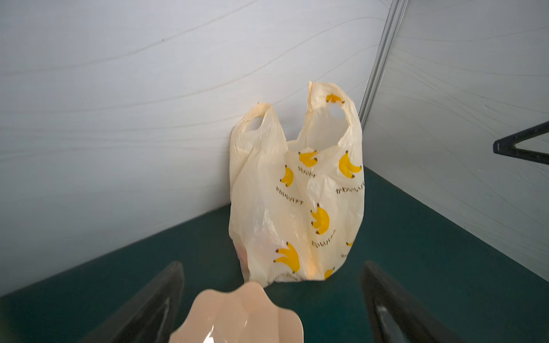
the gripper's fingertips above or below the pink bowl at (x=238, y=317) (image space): above
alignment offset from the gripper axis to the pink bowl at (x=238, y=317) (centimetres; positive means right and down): [-6.1, +31.8]
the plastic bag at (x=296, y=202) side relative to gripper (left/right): right
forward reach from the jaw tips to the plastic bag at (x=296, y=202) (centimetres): 27.4
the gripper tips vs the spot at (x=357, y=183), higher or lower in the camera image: lower
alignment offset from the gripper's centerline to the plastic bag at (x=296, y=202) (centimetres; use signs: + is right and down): [+5.8, +15.8]
